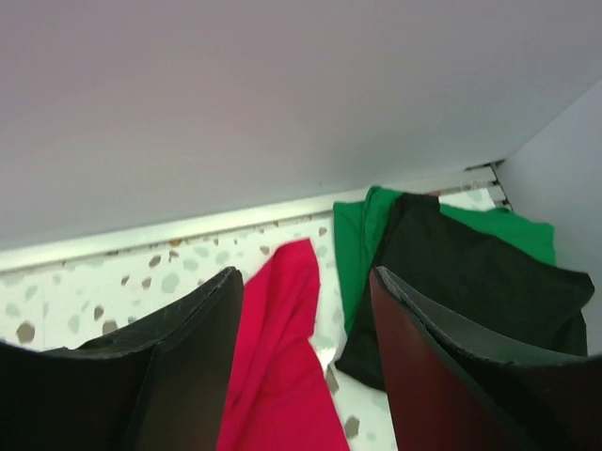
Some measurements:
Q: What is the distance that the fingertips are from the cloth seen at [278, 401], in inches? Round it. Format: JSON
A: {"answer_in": 9}
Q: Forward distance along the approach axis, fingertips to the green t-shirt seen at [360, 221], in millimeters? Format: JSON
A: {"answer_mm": 186}
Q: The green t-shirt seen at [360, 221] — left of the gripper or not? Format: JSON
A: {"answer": false}
